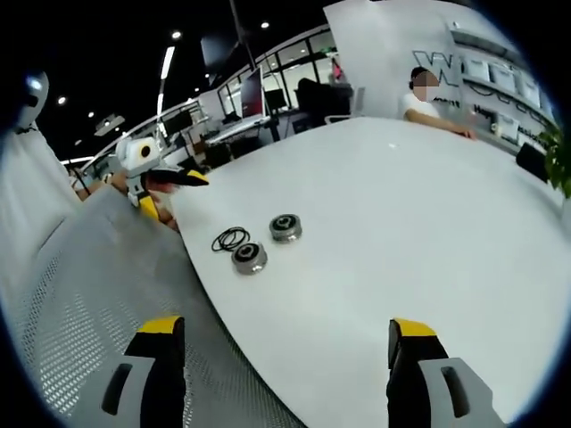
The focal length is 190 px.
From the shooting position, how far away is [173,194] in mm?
534

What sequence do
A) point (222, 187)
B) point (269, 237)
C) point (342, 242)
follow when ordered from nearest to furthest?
point (342, 242) → point (269, 237) → point (222, 187)

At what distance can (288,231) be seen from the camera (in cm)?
22.9

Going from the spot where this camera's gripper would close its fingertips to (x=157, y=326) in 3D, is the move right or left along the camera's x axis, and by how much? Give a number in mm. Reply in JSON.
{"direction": "left", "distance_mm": 74}

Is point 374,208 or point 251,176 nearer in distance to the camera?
point 374,208

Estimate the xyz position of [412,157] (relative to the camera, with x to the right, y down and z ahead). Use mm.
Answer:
(323, -180, 385)

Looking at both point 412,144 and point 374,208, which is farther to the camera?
point 412,144

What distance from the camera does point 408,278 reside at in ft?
0.52

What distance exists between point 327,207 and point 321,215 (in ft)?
0.07

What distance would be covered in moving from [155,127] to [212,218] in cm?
513.5

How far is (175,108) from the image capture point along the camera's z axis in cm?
345.8

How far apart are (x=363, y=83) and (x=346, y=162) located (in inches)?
80.44

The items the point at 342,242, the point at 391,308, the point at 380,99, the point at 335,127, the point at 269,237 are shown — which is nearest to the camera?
the point at 391,308

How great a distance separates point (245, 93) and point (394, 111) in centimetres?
174.0

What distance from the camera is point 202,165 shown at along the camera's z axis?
3.33m

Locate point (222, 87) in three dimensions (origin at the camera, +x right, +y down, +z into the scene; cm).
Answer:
(-169.1, -365.0, 373.8)

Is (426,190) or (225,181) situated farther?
(225,181)

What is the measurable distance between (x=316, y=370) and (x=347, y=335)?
39mm

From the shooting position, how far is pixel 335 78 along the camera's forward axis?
1.77 meters

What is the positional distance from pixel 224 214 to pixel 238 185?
0.409 feet

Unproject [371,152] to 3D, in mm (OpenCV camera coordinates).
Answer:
(228, -204, 447)

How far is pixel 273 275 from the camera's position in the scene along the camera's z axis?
0.20 m

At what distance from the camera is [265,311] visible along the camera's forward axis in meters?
0.17

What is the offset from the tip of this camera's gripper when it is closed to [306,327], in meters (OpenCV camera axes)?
(0.013, 0.027, 0.024)

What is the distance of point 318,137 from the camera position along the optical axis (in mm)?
663

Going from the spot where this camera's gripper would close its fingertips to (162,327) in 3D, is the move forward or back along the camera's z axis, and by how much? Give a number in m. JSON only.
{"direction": "back", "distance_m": 0.051}

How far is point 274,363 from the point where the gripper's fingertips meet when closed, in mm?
54
